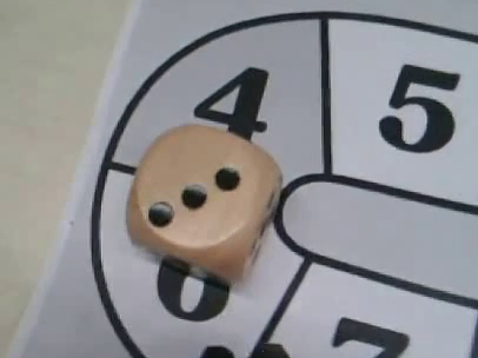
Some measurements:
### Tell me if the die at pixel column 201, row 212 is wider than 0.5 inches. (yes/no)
yes

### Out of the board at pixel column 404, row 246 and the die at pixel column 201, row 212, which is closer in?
the die

